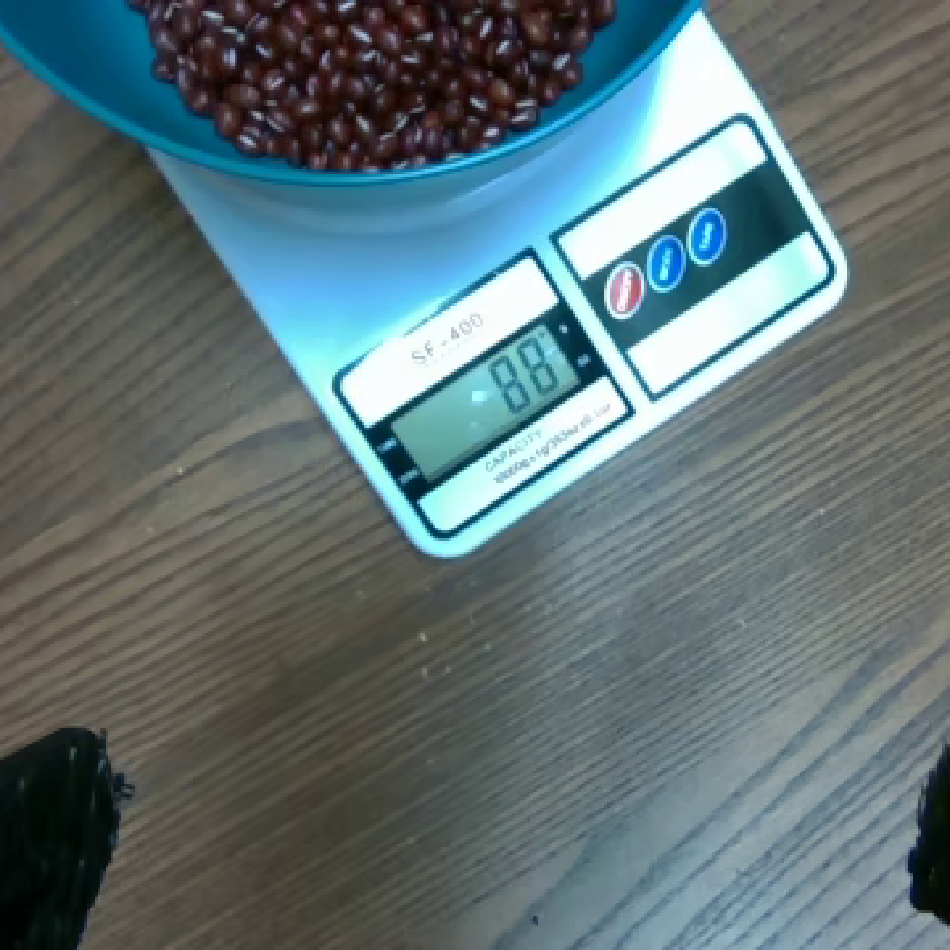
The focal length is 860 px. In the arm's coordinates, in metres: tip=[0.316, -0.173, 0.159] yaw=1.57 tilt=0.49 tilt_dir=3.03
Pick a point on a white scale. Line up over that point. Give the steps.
White scale: pixel (510, 315)
Where the gripper would land: (495, 603)
Error right in the image ~ 0.003 m
Error up in the image ~ 0.083 m
Image right, in the arm's axes = (cos(yaw), sin(yaw)) = (cos(1.57), sin(1.57)) = (0.001, 1.000)
Image up, in the arm's axes = (-sin(yaw), cos(yaw)) = (-1.000, 0.001)
Move = error right * image right + error up * image up = 0.003 * (0.001, 1.000) + 0.083 * (-1.000, 0.001) = (-0.083, 0.003) m
New position = tip + move = (0.316, -0.173) + (-0.083, 0.003) = (0.233, -0.170) m
Length of the move = sqrt((-0.083)**2 + 0.003**2) = 0.083 m
Already lined up (within 0.02 m)? 0.083 >= 0.02, so no
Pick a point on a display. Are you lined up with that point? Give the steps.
Display: pixel (521, 378)
Where the gripper would land: (495, 603)
Error right in the image ~ 0.007 m
Error up in the image ~ 0.066 m
Image right, in the arm's axes = (cos(yaw), sin(yaw)) = (cos(1.57), sin(1.57)) = (0.001, 1.000)
Image up, in the arm's axes = (-sin(yaw), cos(yaw)) = (-1.000, 0.001)
Move = error right * image right + error up * image up = 0.007 * (0.001, 1.000) + 0.066 * (-1.000, 0.001) = (-0.066, 0.007) m
New position = tip + move = (0.316, -0.173) + (-0.066, 0.007) = (0.250, -0.166) m
Length of the move = sqrt((-0.066)**2 + 0.007**2) = 0.066 m
Lined up (within 0.02 m)? 0.066 >= 0.02, so no
